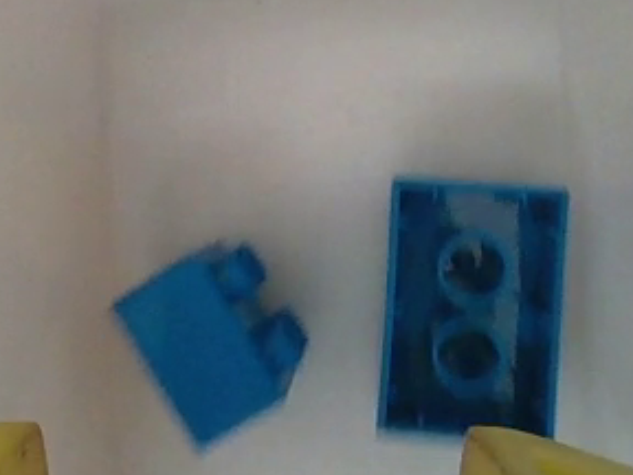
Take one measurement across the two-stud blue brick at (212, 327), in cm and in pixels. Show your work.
Physical size ≈ 3.0 cm
Opposite edges: (174, 264), (263, 410)
Size in the image = √((263 - 174)² + (410 - 264)²) = 171 px
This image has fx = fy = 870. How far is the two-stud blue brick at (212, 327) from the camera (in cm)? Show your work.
Distance = focal length × physical size / size in the image = 870 × 3.0 / 171 = 15.3 cm
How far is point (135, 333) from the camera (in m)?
0.155
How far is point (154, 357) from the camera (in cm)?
15.4
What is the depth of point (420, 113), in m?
0.182
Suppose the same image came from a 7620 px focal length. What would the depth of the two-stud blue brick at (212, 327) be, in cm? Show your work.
Distance = focal length × physical size / size in the image = 7620 × 3.0 / 171 = 133.7 cm
